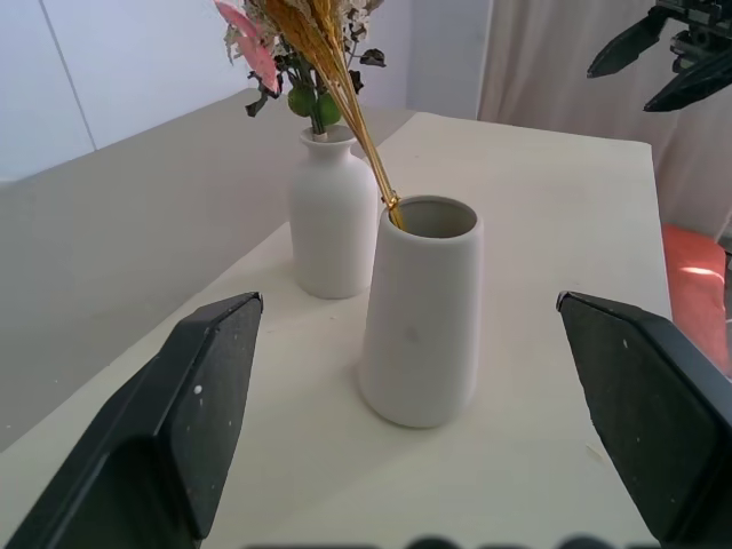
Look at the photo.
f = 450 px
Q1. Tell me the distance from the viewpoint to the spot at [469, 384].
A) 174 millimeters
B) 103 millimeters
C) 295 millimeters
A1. C

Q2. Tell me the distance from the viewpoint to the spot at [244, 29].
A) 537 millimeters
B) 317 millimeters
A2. B

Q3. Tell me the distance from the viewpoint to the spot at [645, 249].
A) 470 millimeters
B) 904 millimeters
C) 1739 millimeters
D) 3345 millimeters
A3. A

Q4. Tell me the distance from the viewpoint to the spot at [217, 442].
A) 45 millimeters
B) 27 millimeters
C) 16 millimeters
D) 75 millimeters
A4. D

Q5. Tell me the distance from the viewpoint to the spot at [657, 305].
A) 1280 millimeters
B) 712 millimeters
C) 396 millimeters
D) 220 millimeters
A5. C

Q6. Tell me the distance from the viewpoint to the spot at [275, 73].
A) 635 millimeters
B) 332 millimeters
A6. B

